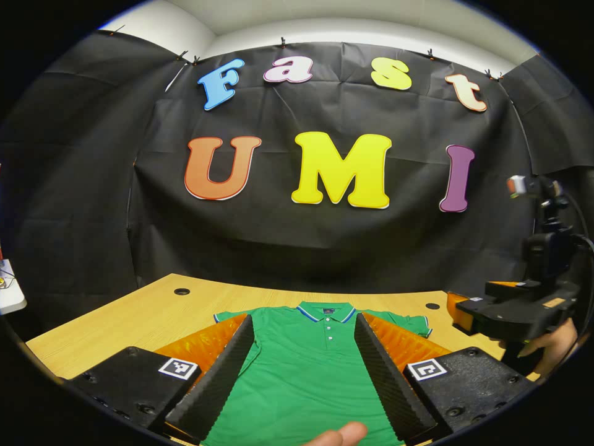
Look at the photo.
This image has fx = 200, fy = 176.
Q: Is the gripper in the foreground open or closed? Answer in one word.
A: Open
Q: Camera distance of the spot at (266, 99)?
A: approximately 64.1 cm
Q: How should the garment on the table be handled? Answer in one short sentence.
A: Grip the fabric gently and lift it slowly to avoid stretching or creasing it.
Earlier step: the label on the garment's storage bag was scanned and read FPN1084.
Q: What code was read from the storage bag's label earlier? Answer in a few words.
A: The code was FPN1084
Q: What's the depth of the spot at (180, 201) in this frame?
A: approximately 67.1 cm
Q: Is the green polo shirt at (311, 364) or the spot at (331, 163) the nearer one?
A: the green polo shirt at (311, 364)
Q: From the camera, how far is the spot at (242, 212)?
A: approximately 67.0 cm
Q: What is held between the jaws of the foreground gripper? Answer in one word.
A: Nothing
